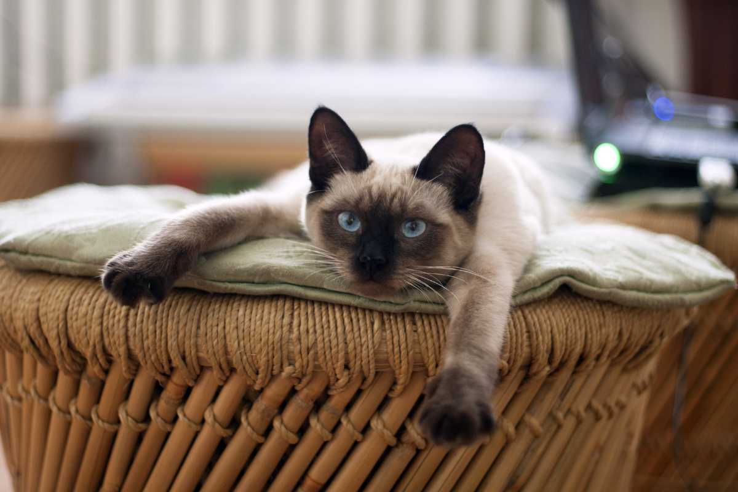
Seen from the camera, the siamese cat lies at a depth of 55.7 cm.
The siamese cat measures 22.5 cm across.
